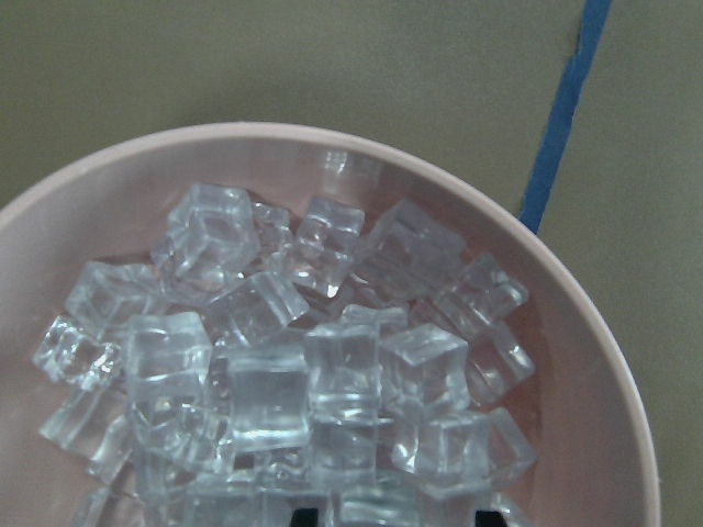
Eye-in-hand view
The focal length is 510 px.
| the spot at pixel (108, 452) z distance from camera | 7.1 inches |
| camera-to-spot at pixel (152, 316) distance | 6.7 inches |
| measured depth of the spot at pixel (302, 114) | 8.6 inches |
| the spot at pixel (87, 208) depth value | 5.5 inches |
